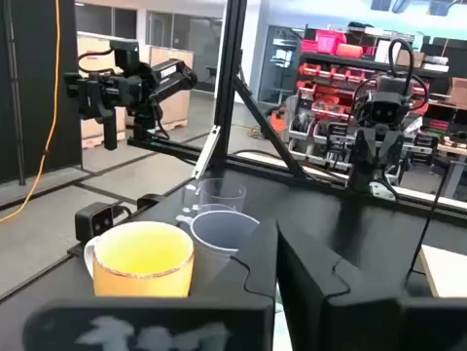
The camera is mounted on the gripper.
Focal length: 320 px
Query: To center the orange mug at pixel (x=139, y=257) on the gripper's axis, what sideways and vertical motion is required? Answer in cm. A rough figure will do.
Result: Move the gripper 11 centimeters to the left and 13 centimeters down.
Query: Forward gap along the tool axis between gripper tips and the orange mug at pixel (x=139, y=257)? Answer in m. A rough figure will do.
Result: Approx. 0.17 meters.
